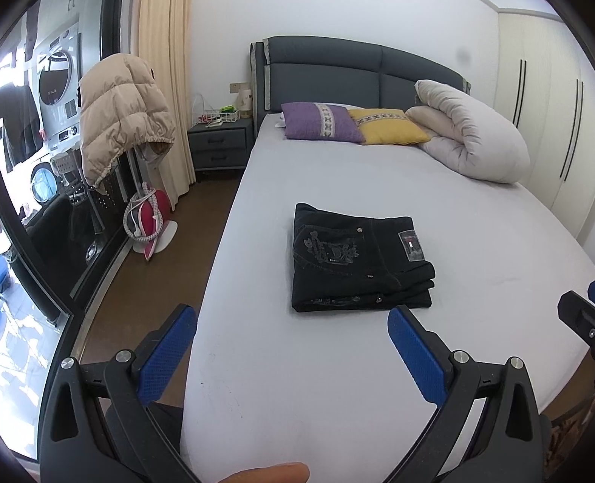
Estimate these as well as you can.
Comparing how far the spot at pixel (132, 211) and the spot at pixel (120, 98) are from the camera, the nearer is the spot at pixel (120, 98).
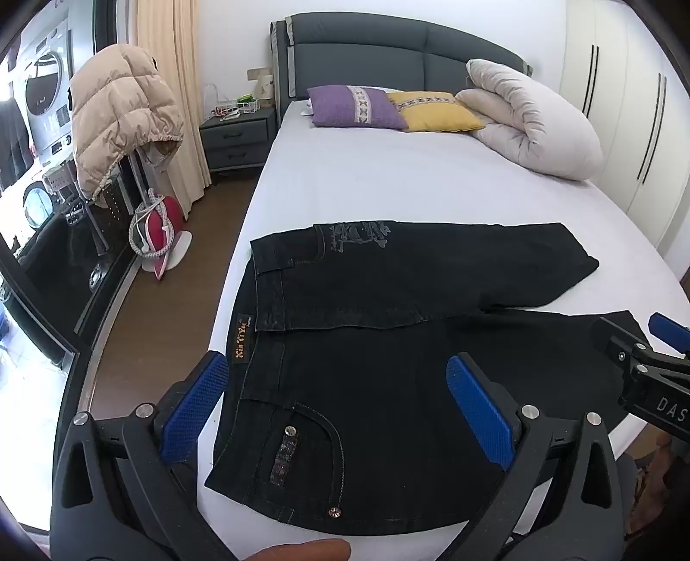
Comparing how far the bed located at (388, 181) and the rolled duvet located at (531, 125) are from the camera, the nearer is the bed.
